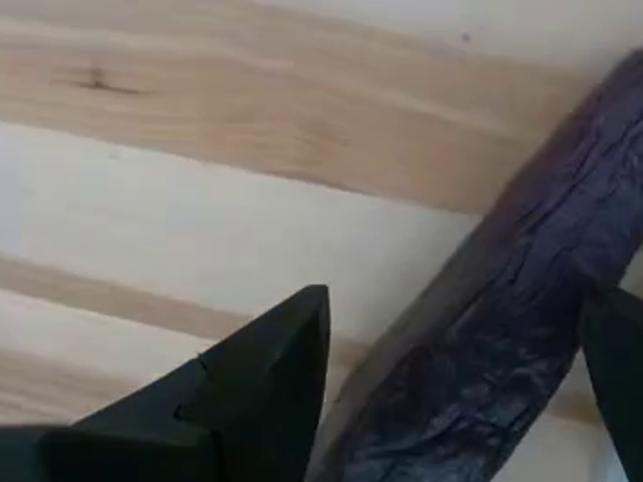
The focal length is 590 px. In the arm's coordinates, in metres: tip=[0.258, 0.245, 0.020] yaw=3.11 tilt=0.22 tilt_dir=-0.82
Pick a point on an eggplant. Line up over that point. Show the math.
Eggplant: at (580, 225)
Where the gripper would land: (459, 309)
Offset right in the picture ≈ 0.021 m
Offset up in the picture ≈ 0.017 m
Picture right, in the arm's axes = (cos(yaw), sin(yaw)) = (cos(3.11), sin(3.11)) = (-1.000, 0.032)
Picture up, in the arm's axes = (-sin(yaw), cos(yaw)) = (-0.032, -1.000)
Move = offset right × picture right + offset up × picture up = 0.021 × (-1.000, 0.032) + 0.017 × (-0.032, -1.000) = (-0.022, -0.016) m
Target = tip + move = (0.258, 0.245) + (-0.022, -0.016) = (0.236, 0.229) m
Length of the move = √((-0.022)² + (-0.016)²) = 0.027 m
Lined up before the move (within 0.02 m)? 0.027 ≥ 0.02, so no
